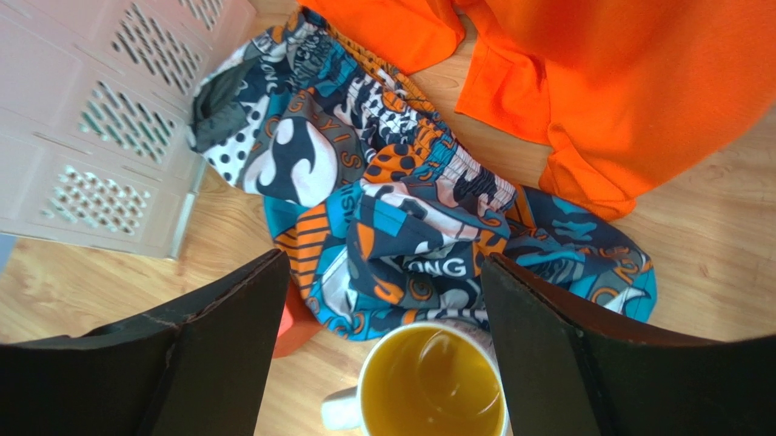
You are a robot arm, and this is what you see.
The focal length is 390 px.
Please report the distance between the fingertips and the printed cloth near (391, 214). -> 112 mm
